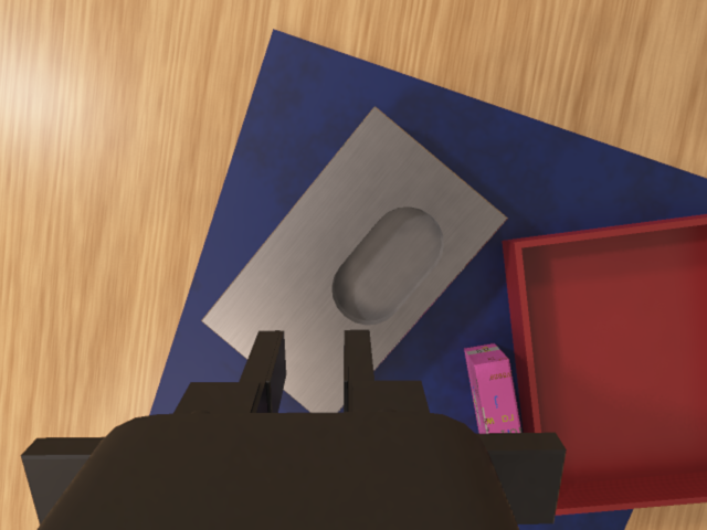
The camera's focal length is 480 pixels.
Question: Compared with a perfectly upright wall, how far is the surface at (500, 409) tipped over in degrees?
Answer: 90 deg

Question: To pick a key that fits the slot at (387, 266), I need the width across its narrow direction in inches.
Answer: 1.2 in

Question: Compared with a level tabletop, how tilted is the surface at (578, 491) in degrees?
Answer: 90 deg

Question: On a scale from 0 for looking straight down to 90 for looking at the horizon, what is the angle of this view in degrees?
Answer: 6 deg

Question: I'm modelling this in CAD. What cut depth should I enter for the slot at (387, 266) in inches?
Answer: 0.4 in

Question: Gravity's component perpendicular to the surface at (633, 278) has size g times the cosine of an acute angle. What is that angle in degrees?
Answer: 0 deg

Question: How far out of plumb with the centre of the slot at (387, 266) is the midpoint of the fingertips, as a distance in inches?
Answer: 1.2 in

